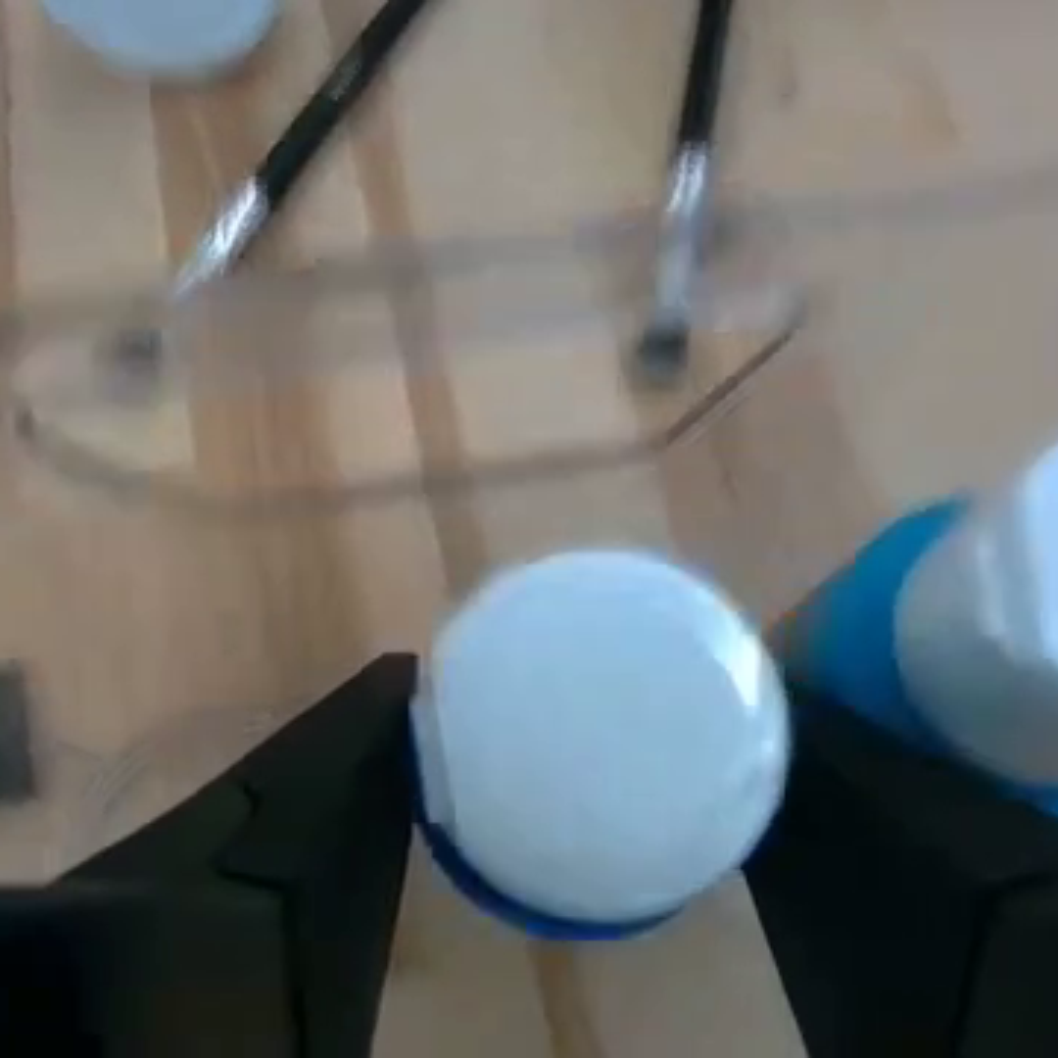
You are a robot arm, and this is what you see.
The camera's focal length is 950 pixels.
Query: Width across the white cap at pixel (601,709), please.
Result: In reality, the white cap at pixel (601,709) is 2.9 centimetres wide.
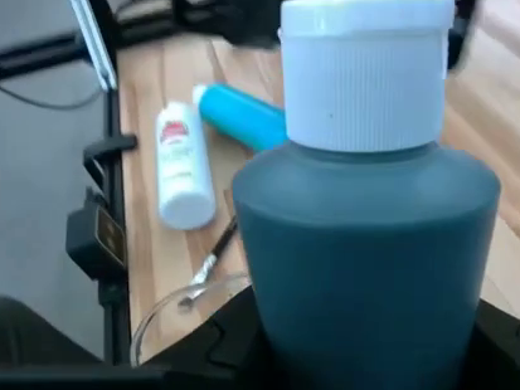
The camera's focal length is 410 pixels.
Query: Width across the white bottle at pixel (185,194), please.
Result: In reality, the white bottle at pixel (185,194) is 4.6 centimetres wide.
